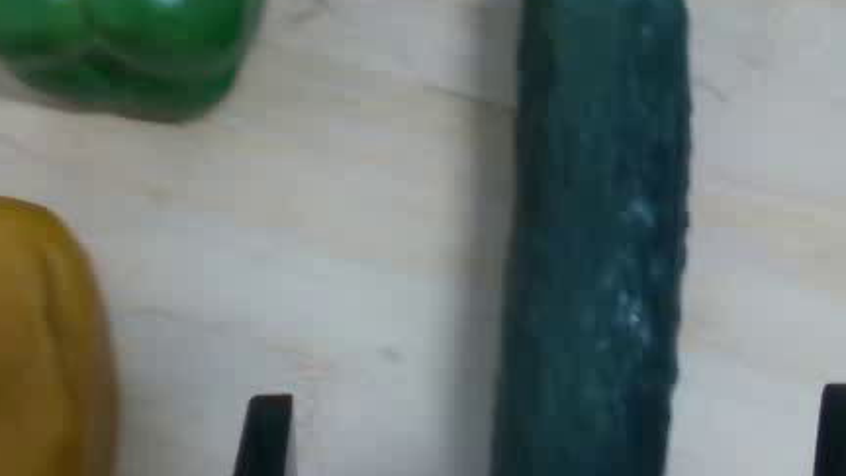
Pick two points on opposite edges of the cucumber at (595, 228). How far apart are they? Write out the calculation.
Actual size ~ 3.6 cm
Edges: (513, 223), (683, 234)
Size in pixels = sqrt((683 - 513)**2 + (234 - 223)**2) = 170 px
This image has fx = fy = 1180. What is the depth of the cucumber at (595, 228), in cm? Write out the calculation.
Distance = focal length * actual size / size in pixels = 1180 * 3.6 / 170 = 25.0 cm
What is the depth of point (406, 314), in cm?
29.1
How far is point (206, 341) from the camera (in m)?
0.288
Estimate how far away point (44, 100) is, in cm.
30.3
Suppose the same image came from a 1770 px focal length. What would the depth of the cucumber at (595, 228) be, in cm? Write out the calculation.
Distance = focal length * actual size / size in pixels = 1770 * 3.6 / 170 = 37.5 cm
